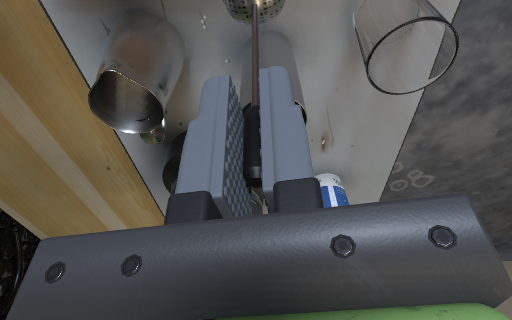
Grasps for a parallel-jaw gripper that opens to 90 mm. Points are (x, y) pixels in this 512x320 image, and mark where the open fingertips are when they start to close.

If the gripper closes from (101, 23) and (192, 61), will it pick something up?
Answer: No

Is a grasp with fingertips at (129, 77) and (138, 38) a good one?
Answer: Yes

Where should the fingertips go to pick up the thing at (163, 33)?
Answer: [[95, 50], [181, 84]]

